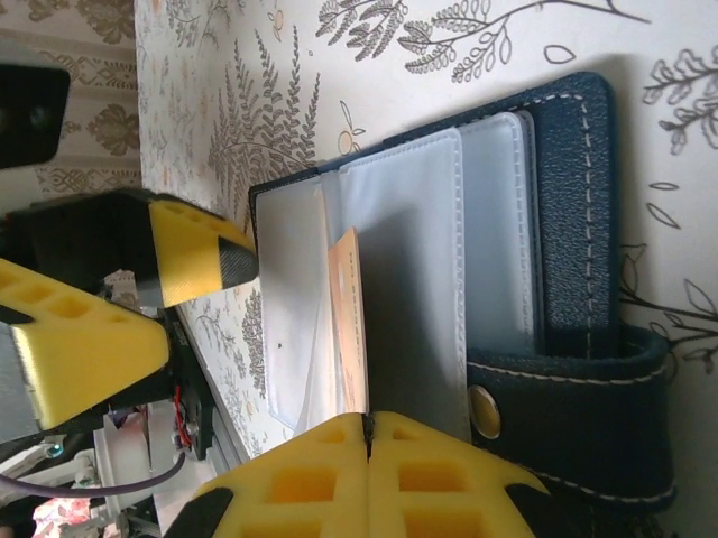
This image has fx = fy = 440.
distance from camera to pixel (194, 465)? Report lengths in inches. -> 16.9
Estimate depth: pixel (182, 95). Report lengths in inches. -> 13.1
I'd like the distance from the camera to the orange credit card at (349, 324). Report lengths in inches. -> 4.0
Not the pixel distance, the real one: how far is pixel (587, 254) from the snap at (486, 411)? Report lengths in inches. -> 1.4
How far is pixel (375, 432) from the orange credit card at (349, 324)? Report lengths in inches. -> 1.1
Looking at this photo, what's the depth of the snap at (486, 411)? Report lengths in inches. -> 3.3
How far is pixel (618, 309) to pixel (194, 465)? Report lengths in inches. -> 17.8
